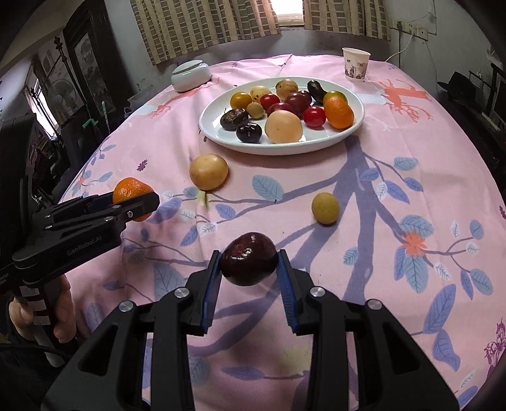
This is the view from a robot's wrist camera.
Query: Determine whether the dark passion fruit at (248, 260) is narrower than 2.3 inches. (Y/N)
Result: Y
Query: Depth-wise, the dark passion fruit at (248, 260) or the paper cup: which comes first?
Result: The dark passion fruit
